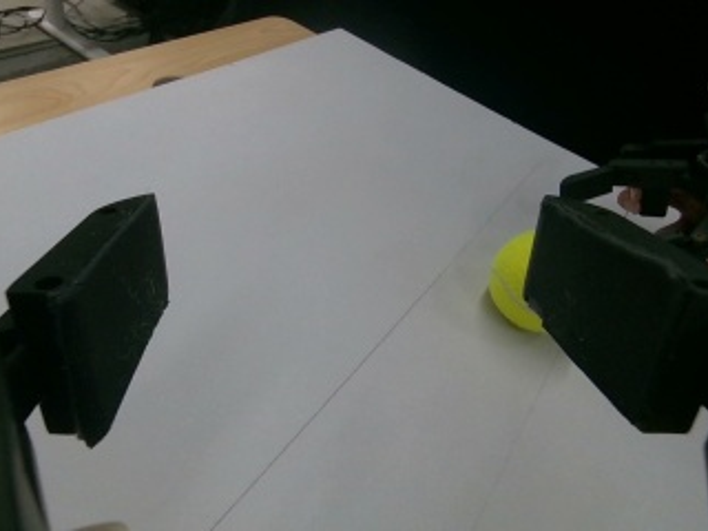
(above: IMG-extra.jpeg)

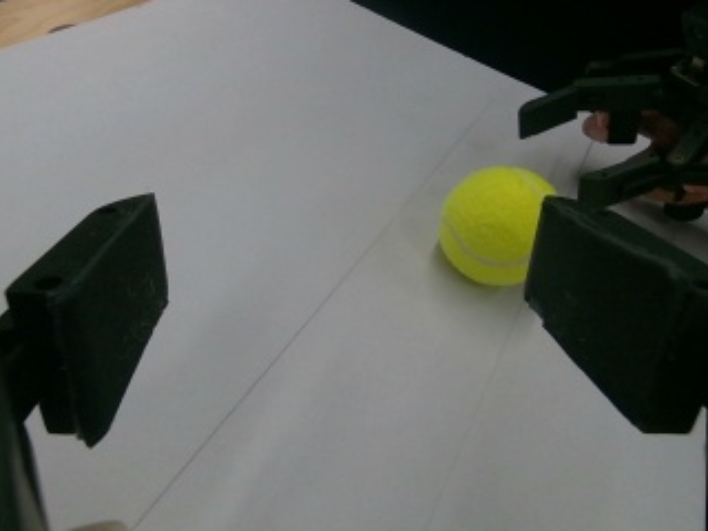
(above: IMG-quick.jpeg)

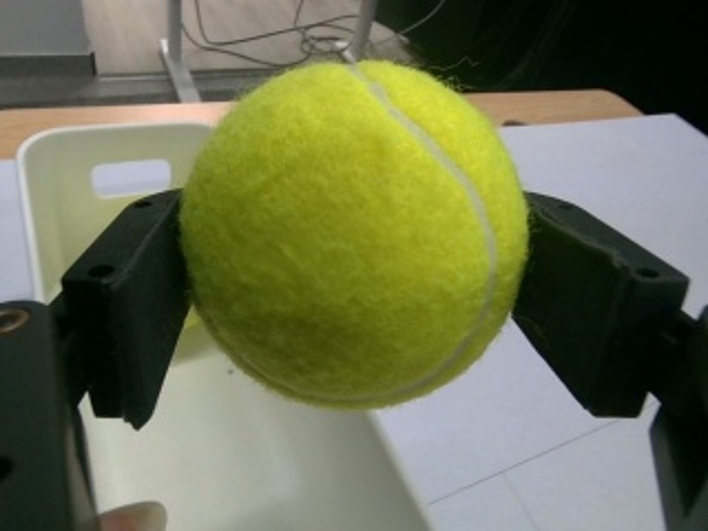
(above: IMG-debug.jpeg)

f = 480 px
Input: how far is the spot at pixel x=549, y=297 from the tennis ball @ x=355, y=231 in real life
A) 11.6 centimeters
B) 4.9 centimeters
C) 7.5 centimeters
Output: B)
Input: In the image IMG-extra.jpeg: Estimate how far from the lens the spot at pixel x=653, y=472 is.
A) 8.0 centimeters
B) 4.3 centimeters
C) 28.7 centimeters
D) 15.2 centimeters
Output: C)
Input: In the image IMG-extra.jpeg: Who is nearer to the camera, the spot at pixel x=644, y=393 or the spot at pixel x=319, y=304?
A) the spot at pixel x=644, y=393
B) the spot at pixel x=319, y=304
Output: A)
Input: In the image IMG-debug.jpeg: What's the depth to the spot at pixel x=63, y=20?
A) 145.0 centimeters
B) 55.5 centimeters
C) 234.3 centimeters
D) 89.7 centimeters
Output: A)
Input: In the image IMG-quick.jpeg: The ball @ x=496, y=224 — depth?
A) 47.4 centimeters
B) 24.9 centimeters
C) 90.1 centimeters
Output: B)
